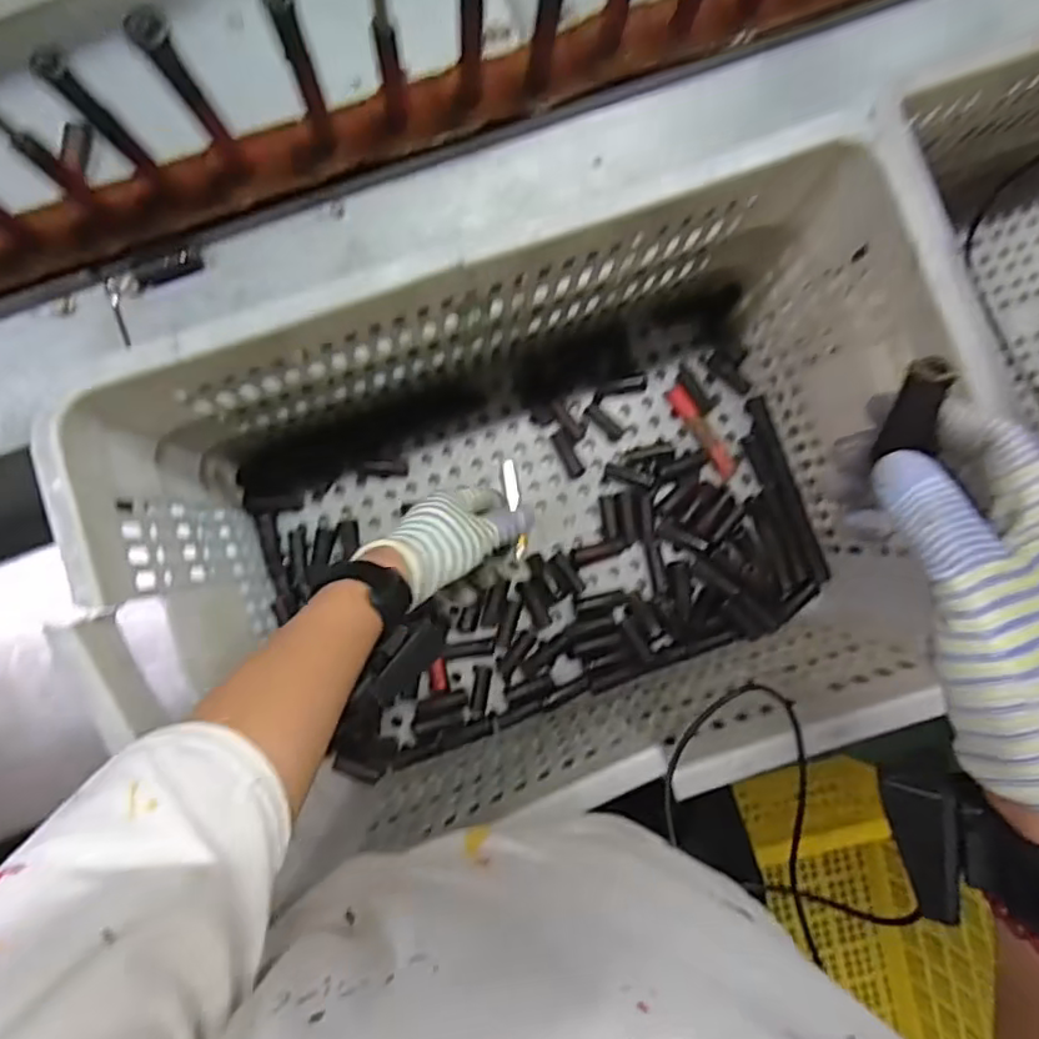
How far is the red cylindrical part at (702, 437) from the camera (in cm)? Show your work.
Opposite edges: (670, 389), (733, 474)
True size ≈ 10.0 cm
Apparent size = √((733 - 670)² + (474 - 389)²) = 106 px
Focal length ≈ 740 px
Depth = focal length · true size / apparent size = 740 · 10.0 / 106 = 69.8 cm
